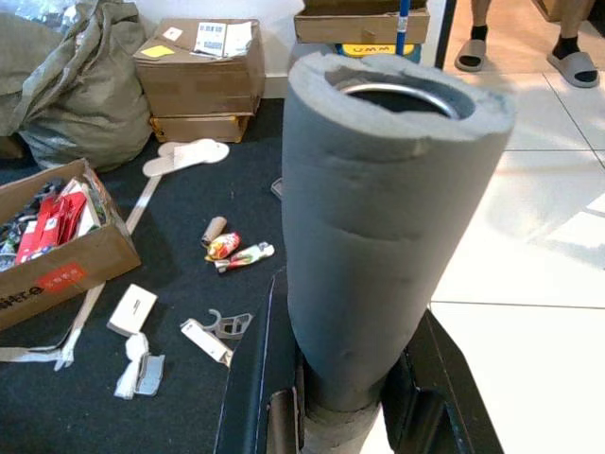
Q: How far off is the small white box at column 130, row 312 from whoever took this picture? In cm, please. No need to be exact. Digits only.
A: 91
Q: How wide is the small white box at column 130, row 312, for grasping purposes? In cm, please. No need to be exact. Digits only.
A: 7
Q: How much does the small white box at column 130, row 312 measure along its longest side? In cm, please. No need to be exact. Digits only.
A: 11
